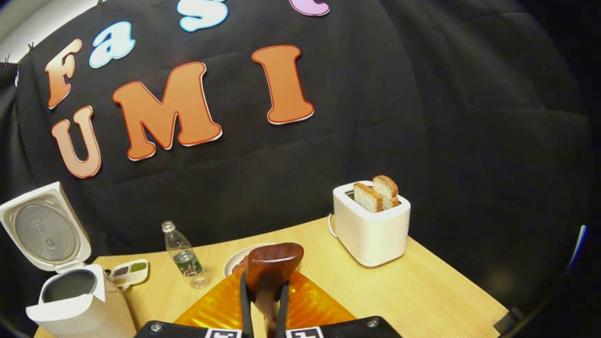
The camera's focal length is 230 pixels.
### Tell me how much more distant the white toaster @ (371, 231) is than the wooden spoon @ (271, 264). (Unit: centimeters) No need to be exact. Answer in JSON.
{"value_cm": 31}

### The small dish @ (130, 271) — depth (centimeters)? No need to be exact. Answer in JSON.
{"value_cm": 49}

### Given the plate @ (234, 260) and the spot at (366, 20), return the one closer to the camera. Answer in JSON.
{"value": "plate @ (234, 260)"}

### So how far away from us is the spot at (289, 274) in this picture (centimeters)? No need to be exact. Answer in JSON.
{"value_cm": 11}

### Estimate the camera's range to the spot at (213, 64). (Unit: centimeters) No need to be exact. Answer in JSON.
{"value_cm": 59}

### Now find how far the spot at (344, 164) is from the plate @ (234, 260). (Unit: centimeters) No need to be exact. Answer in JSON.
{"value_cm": 49}

